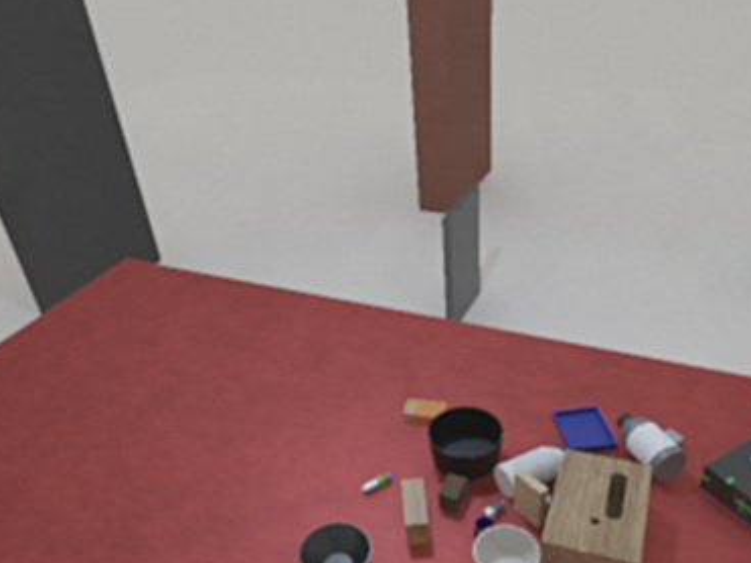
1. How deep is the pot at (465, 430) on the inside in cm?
6 centimeters
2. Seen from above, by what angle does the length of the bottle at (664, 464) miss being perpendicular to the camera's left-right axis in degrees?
16°
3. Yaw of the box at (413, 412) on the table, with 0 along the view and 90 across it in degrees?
71°
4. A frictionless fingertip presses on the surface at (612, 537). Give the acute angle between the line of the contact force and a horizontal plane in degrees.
90°
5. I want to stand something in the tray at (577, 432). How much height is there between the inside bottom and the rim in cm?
1 centimeter
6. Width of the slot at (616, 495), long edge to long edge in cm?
2 centimeters
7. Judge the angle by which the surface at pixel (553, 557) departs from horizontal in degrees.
90°
